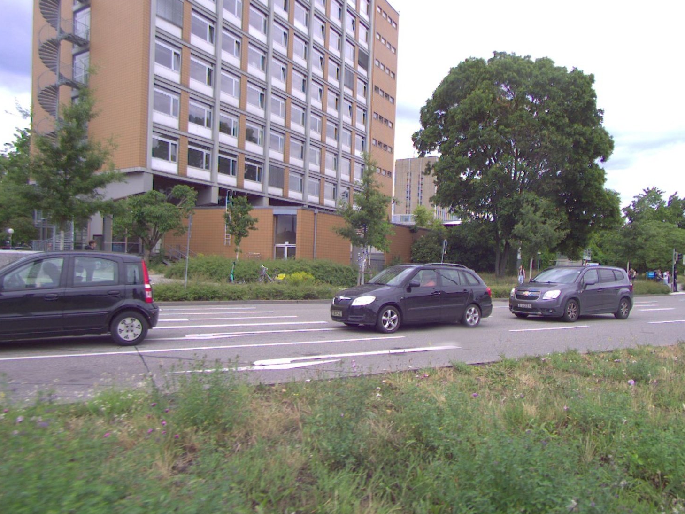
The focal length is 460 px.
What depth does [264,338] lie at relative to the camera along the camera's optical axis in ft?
26.7

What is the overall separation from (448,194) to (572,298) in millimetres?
33435

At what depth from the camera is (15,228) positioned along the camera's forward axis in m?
44.6

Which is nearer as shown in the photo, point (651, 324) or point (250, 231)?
point (651, 324)

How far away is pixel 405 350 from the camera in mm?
7168

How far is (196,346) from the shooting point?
7.25 m

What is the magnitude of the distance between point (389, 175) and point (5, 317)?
67105mm

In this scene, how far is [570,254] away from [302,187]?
28.4 meters

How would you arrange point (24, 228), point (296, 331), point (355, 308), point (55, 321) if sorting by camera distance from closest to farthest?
point (55, 321), point (296, 331), point (355, 308), point (24, 228)

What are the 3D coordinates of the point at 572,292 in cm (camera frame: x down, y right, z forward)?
(97, 664, 1343)

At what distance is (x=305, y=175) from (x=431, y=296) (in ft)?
145

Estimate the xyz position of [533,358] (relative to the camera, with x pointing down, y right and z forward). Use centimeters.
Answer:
(133, 260, 632)

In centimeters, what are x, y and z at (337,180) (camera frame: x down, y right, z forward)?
(-937, -63, 5891)

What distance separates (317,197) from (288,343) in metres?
49.0

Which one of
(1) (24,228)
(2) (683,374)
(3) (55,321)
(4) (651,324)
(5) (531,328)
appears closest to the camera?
(2) (683,374)

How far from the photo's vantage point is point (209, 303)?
1511 cm

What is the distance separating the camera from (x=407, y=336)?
8.64 meters

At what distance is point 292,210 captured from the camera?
33864 millimetres

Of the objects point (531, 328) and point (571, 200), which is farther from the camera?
point (571, 200)

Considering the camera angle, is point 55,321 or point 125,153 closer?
point 55,321

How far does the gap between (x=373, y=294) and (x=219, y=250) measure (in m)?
21.9

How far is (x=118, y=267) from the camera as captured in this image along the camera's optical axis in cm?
747

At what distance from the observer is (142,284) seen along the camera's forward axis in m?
7.67
